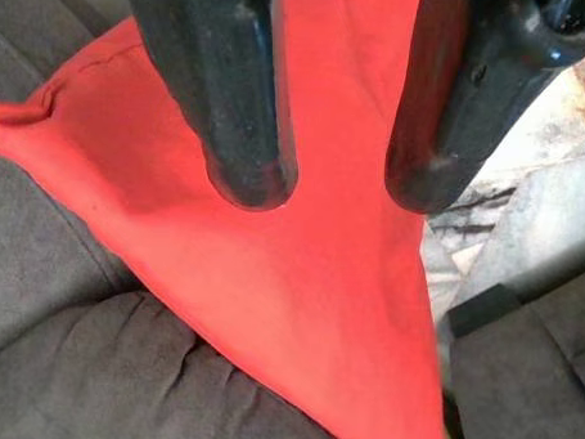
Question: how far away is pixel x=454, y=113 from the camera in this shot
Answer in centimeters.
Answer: 6.7 centimeters

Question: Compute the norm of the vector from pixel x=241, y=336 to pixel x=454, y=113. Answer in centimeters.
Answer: 18.6 centimeters

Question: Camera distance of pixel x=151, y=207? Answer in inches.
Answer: 7.9 inches

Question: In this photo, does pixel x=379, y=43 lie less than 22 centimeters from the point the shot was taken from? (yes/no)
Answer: No

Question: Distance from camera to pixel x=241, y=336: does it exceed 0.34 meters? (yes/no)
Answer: No

